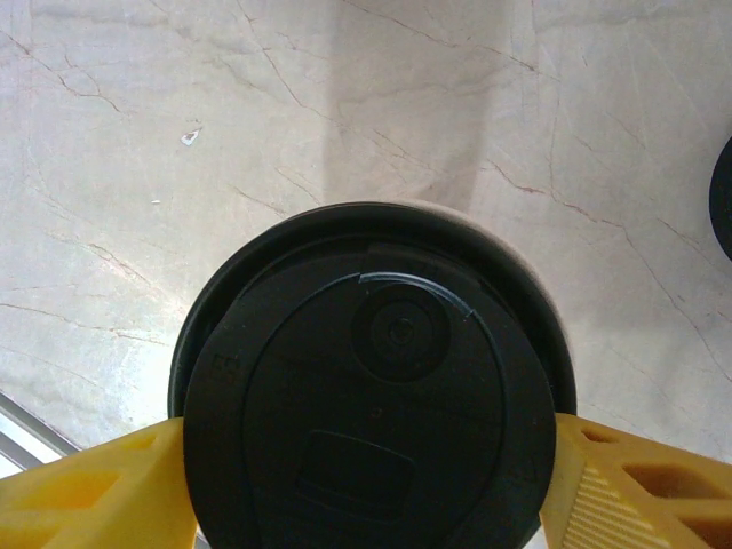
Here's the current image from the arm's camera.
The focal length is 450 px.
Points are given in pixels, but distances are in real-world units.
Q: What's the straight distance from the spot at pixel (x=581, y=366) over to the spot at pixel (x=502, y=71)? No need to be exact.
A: 14 centimeters
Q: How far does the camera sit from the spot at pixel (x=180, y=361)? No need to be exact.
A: 10 centimeters
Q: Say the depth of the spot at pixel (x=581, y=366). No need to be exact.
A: 21 centimeters
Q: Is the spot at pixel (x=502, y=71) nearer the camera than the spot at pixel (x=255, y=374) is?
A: no
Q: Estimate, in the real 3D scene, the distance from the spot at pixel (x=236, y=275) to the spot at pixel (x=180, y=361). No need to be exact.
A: 2 centimeters
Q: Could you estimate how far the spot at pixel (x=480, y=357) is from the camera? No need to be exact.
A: 8 centimeters
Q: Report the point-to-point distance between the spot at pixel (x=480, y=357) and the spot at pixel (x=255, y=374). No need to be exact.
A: 4 centimeters
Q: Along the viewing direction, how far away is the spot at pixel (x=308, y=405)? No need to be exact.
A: 8 centimeters
